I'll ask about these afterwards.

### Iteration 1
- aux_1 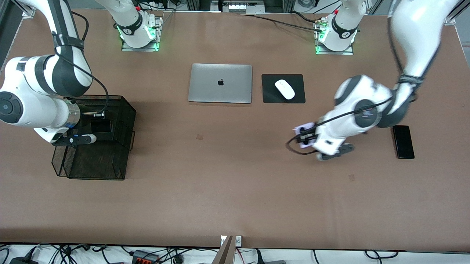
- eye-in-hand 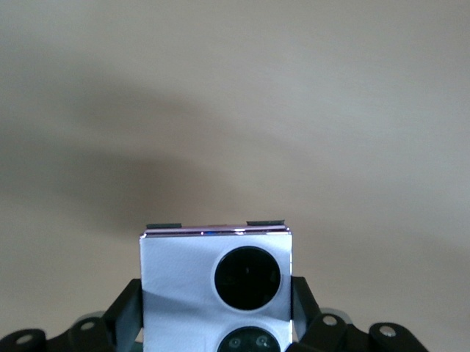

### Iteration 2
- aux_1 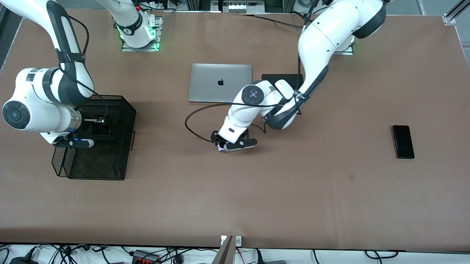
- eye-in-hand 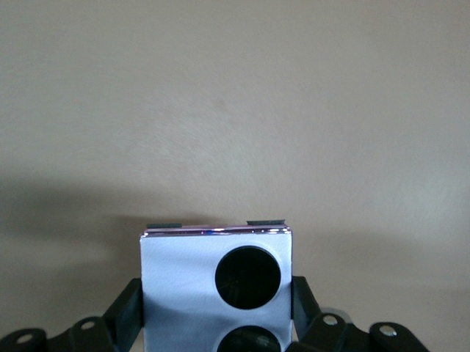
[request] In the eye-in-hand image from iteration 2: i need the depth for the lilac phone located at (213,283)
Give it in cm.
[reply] 14.0 cm.
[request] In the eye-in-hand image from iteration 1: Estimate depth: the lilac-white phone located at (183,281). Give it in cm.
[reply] 14.0 cm.
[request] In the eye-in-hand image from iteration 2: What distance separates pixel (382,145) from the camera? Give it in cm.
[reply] 26.4 cm.
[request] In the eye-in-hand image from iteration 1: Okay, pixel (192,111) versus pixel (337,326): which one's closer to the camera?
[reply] Pixel (337,326).
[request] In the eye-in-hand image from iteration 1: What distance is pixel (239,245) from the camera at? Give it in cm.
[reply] 13.8 cm.
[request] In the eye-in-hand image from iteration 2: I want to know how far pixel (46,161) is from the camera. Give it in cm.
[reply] 18.4 cm.
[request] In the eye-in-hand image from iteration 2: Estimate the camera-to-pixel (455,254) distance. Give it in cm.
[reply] 29.8 cm.
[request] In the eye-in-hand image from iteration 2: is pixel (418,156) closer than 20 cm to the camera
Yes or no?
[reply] No.
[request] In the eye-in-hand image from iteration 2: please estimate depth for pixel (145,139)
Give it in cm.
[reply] 20.2 cm.
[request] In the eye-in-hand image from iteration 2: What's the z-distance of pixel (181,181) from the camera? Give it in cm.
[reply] 21.0 cm.
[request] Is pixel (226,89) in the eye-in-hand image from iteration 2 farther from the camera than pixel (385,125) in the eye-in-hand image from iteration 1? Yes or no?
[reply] No.
